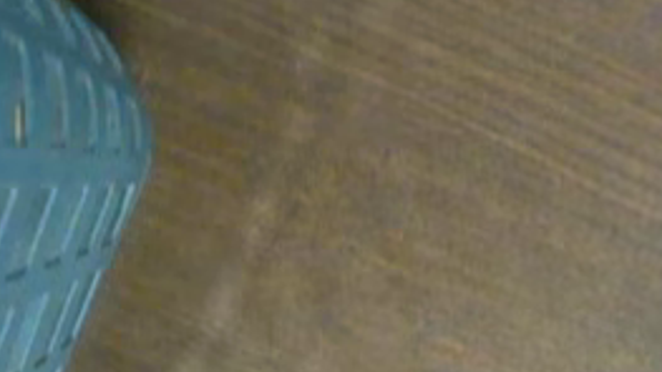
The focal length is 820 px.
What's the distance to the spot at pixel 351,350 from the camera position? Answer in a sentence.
From where the picture was taken, the spot at pixel 351,350 is about 31 cm away.

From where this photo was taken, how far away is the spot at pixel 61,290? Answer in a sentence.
Along the camera's viewing axis, the spot at pixel 61,290 is 25 cm out.

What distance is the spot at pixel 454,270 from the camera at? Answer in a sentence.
The distance from the camera to the spot at pixel 454,270 is 31 cm.

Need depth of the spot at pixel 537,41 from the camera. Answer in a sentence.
The spot at pixel 537,41 appears at a camera distance of 30 cm.

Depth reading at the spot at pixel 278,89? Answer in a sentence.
Relative to the camera, the spot at pixel 278,89 sits at a depth of 32 cm.

